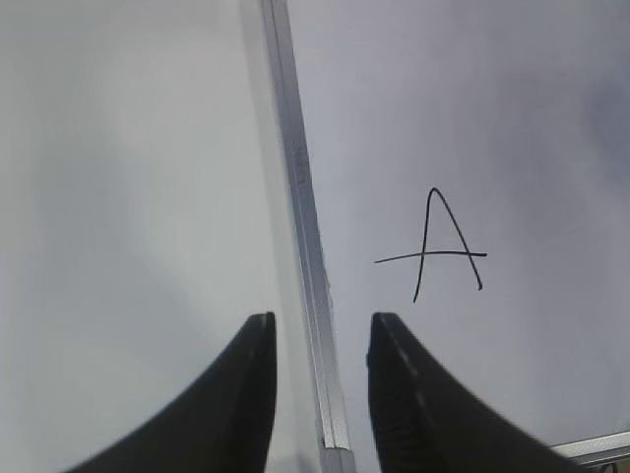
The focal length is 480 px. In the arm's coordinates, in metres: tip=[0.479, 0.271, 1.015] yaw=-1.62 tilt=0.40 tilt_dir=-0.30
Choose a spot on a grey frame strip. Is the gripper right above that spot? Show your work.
Grey frame strip: pixel (338, 458)
Where the gripper would land: (283, 265)
Offset right in the image ≈ 0.042 m
Offset up in the image ≈ -0.143 m
Image right, in the arm's axes = (cos(yaw), sin(yaw)) = (cos(-1.62), sin(-1.62)) = (-0.049, -0.999)
Image up, in the arm's axes = (-sin(yaw), cos(yaw)) = (0.999, -0.049)
Move = offset right × image right + offset up × image up = 0.042 × (-0.049, -0.999) + (-0.143) × (0.999, -0.049) = (-0.145, -0.035) m
Goal = tip + move = (0.479, 0.271) + (-0.145, -0.035) = (0.334, 0.236) m
Distance to move = √((-0.145)² + (-0.035)²) = 0.149 m
Lined up (within 0.02 m)? 0.149 ≥ 0.02, so no
